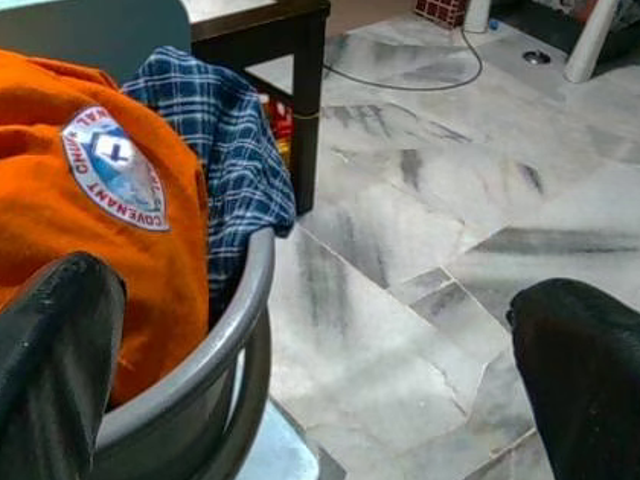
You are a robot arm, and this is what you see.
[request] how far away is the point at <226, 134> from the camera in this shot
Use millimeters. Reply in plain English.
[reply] 433 mm from the camera.
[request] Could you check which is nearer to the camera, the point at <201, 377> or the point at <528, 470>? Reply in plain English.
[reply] Closer: the point at <201, 377>
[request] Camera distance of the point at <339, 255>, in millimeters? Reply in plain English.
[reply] Around 1190 mm.
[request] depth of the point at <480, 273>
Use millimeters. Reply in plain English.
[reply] It's 1181 mm away.
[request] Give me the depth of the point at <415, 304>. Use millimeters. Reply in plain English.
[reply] 1111 mm from the camera.
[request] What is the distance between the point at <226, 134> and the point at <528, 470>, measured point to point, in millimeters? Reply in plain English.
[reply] Straight line: 714 mm.
